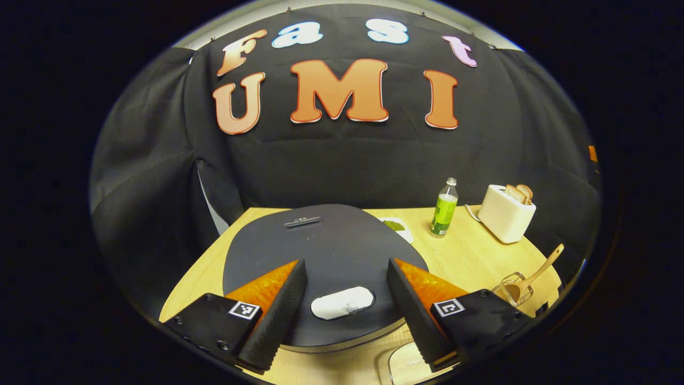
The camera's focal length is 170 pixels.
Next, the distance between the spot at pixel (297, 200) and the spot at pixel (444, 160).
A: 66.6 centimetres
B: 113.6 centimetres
A

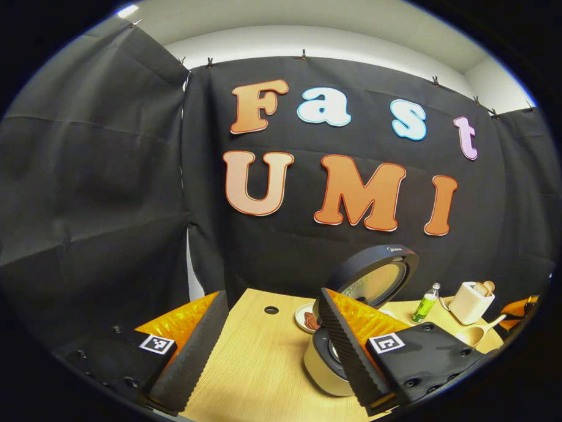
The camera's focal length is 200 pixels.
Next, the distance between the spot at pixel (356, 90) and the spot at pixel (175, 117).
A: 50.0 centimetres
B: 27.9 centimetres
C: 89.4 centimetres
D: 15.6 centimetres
C

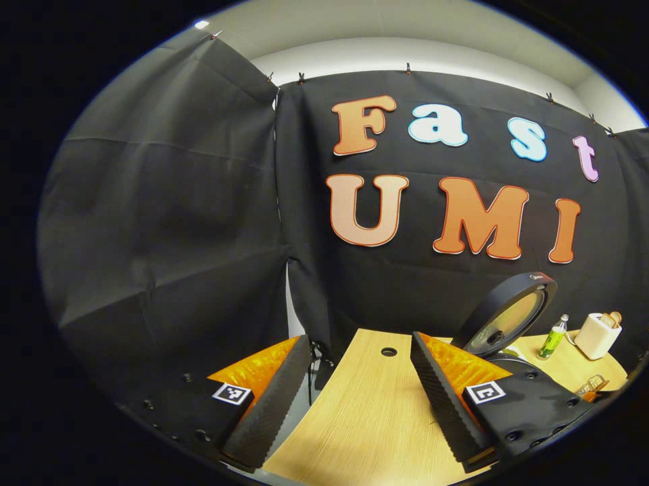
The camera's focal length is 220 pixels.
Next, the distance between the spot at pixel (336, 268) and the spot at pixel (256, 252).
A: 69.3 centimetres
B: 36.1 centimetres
B

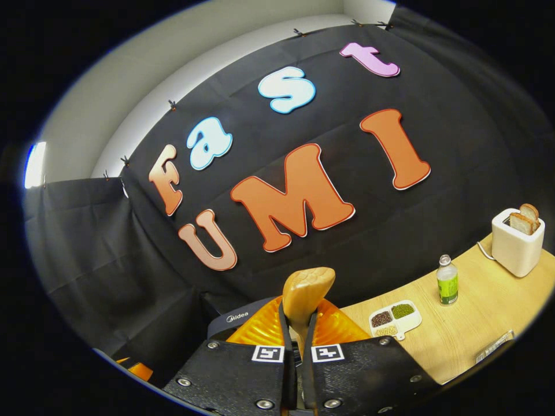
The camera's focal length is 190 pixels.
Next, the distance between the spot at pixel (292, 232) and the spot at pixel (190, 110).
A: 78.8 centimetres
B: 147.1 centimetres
A

